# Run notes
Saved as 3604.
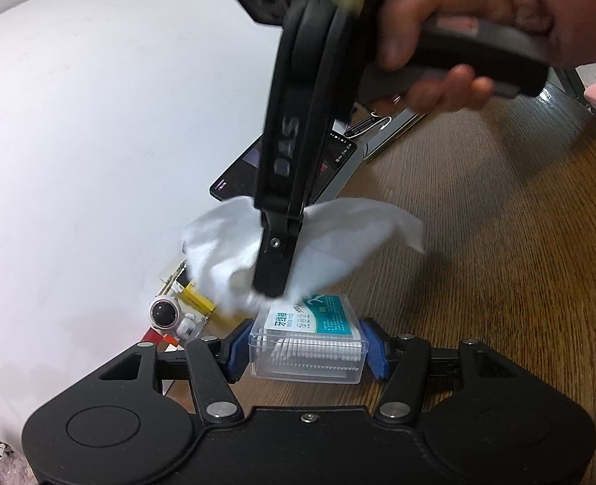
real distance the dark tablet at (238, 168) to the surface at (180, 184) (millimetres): 281
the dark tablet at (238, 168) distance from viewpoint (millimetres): 614
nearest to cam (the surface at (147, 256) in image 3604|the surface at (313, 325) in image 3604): surface at (313, 325) in image 3604
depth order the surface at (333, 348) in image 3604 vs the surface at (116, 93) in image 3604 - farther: surface at (116, 93) in image 3604
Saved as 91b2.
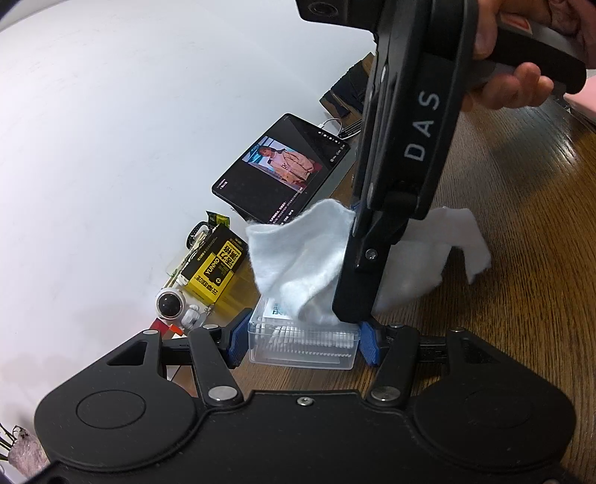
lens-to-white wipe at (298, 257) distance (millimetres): 125
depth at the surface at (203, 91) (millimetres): 879
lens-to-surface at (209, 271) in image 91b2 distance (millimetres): 680
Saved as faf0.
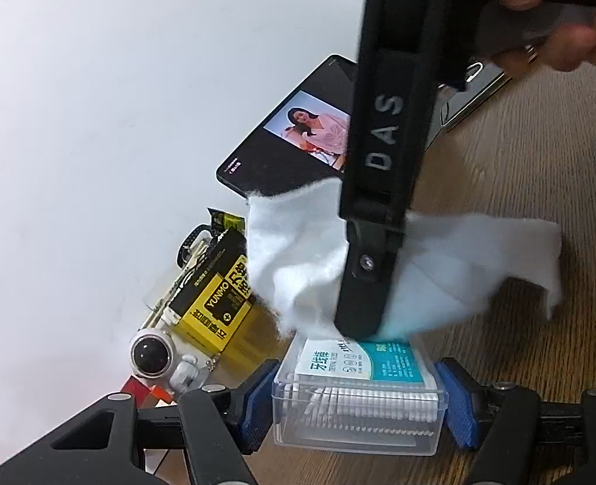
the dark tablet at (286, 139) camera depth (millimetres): 619
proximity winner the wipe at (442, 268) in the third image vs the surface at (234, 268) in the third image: wipe at (442, 268) in the third image
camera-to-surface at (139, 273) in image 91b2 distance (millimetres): 642
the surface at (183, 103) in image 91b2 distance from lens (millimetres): 821
